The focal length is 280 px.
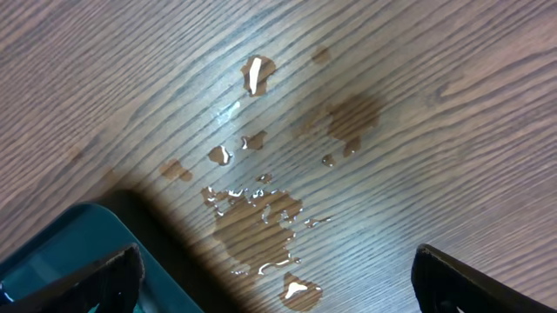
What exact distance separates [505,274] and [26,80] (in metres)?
0.431

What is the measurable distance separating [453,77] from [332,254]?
0.170m

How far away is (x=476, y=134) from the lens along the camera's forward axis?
216 millimetres

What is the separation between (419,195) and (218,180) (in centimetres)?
16.5

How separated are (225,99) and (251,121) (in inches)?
1.02

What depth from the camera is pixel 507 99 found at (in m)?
0.209

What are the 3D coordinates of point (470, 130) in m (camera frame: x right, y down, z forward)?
(0.150, -0.019, 0.215)

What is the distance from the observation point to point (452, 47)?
0.201 m

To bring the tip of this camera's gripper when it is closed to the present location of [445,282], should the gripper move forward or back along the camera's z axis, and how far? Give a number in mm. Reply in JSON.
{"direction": "back", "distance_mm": 18}

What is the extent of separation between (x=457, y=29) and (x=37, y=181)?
1.164 feet

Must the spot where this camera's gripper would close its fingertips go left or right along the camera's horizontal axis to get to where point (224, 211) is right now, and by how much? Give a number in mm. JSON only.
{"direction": "left", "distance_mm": 44}

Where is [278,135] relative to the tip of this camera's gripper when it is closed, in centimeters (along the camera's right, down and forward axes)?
(0.2, -5.1, 12.8)

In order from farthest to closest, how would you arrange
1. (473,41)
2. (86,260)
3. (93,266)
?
(86,260)
(473,41)
(93,266)

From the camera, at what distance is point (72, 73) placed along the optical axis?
0.713 feet

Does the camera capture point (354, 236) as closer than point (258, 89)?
No

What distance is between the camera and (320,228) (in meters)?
0.241

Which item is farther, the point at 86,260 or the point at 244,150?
the point at 86,260

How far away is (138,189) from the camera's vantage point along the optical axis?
23.9 cm

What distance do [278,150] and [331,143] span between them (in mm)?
41

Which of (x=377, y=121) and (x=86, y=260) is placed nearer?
(x=377, y=121)

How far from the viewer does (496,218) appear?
0.233 meters

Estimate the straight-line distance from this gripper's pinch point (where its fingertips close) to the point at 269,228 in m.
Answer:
0.151

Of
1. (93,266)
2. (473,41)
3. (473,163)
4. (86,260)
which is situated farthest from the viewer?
(86,260)

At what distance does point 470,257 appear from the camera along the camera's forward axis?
0.243 meters

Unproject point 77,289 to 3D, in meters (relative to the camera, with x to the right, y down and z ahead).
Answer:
(-0.046, 0.031, 0.065)

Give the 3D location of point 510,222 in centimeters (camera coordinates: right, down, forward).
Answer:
(19.5, 5.6, 23.3)

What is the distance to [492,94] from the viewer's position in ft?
0.682
